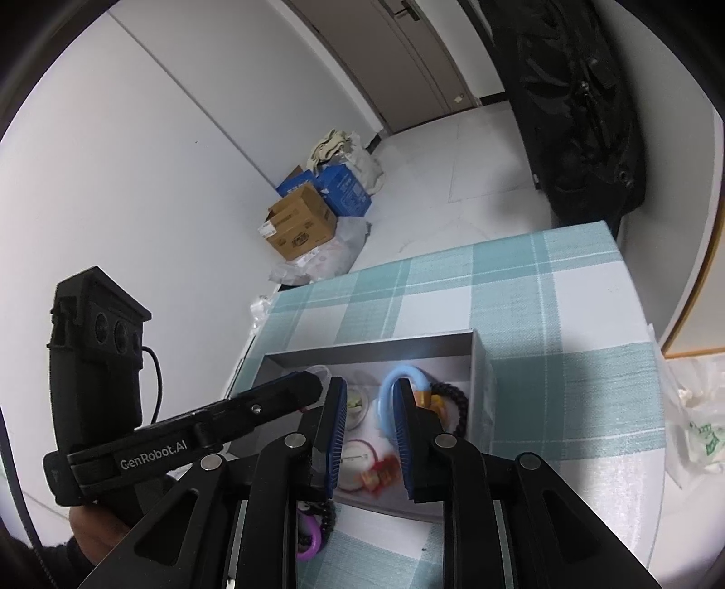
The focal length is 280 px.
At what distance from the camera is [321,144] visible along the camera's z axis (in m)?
1.240

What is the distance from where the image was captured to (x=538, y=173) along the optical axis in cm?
37.9

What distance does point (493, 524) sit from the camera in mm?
43

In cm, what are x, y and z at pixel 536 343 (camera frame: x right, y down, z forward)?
(11.6, 2.1, 16.8)

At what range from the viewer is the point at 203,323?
3.043 feet

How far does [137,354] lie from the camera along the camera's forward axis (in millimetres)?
141

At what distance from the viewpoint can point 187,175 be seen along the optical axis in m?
0.848

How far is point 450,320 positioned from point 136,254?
101.8 centimetres

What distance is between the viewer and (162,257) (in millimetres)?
789

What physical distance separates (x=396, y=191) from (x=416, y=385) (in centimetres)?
138.3

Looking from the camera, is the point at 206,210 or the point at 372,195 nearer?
the point at 206,210

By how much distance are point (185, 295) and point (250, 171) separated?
65.5cm

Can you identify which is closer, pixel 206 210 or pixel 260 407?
pixel 260 407

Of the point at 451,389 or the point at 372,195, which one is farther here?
the point at 372,195

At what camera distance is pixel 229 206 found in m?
1.026

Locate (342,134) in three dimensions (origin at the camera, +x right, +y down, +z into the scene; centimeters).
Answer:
(-13.8, -91.5, 120.9)

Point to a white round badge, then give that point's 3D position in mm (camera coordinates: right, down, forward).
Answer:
[355, 457], at (-10, 107, 189)

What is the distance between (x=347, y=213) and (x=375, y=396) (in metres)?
1.177
